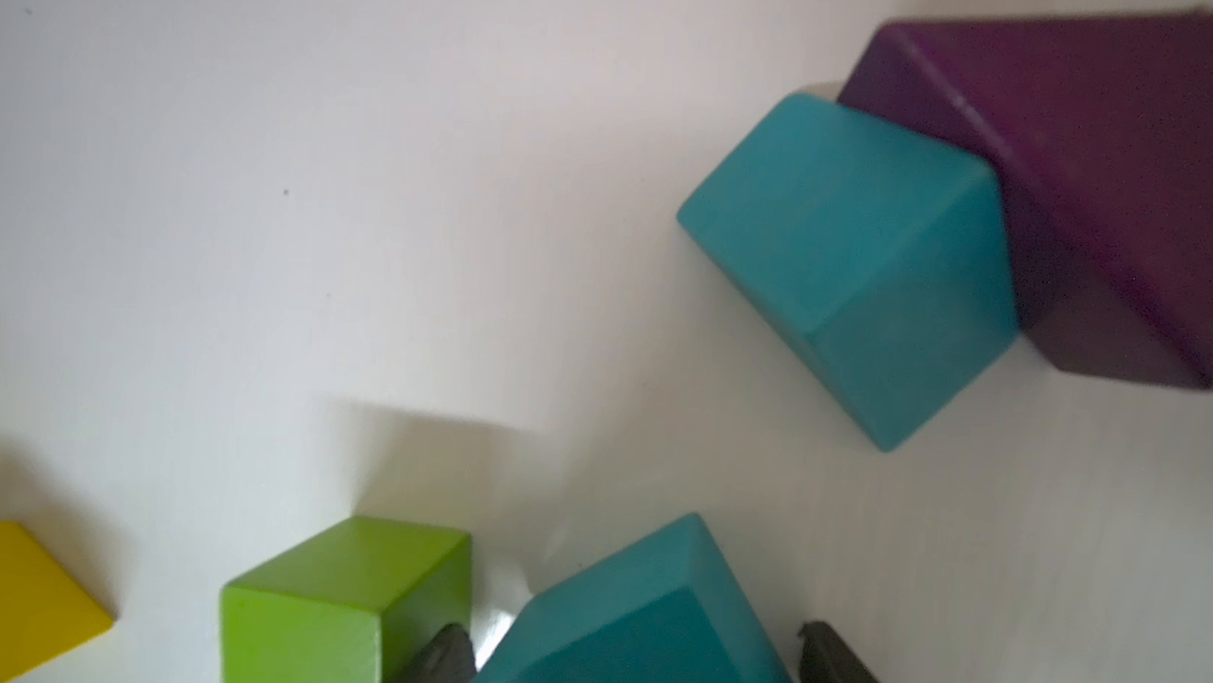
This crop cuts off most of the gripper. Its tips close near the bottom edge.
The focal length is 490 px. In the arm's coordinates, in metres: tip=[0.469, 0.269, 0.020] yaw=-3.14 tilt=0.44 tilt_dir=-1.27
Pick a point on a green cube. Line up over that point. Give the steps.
Green cube: pixel (339, 630)
Going straight down, the gripper lands at: (629, 657)
Offset right in the image ~ -0.044 m
Offset up in the image ~ 0.012 m
Image right, in the arm's axes = (cos(yaw), sin(yaw)) = (cos(-3.14), sin(-3.14)) = (-1.000, -0.002)
Image up, in the arm's axes = (-sin(yaw), cos(yaw)) = (0.002, -1.000)
Move = offset right * image right + offset up * image up = -0.044 * (-1.000, -0.002) + 0.012 * (0.002, -1.000) = (0.044, -0.012) m
Target = tip + move = (0.469, 0.269) + (0.044, -0.012) = (0.513, 0.257) m
Length of the move = sqrt(0.044**2 + (-0.012)**2) = 0.046 m
Lined up already (within 0.02 m)? 0.046 >= 0.02, so no
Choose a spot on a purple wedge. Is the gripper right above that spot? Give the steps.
Purple wedge: pixel (1103, 170)
Going straight down, the gripper lands at: (629, 657)
Offset right in the image ~ 0.059 m
Offset up in the image ~ 0.075 m
Image right, in the arm's axes = (cos(yaw), sin(yaw)) = (cos(-3.14), sin(-3.14)) = (-1.000, -0.002)
Image up, in the arm's axes = (-sin(yaw), cos(yaw)) = (0.002, -1.000)
Move = offset right * image right + offset up * image up = 0.059 * (-1.000, -0.002) + 0.075 * (0.002, -1.000) = (-0.059, -0.075) m
Target = tip + move = (0.469, 0.269) + (-0.059, -0.075) = (0.410, 0.194) m
Length of the move = sqrt((-0.059)**2 + (-0.075)**2) = 0.095 m
Lined up (within 0.02 m)? 0.095 >= 0.02, so no
